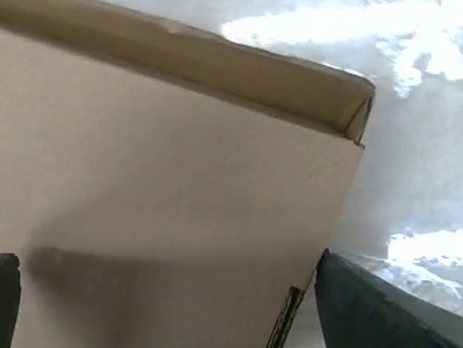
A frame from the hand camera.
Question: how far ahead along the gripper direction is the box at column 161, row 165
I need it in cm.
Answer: 1.7 cm in the pointing direction.

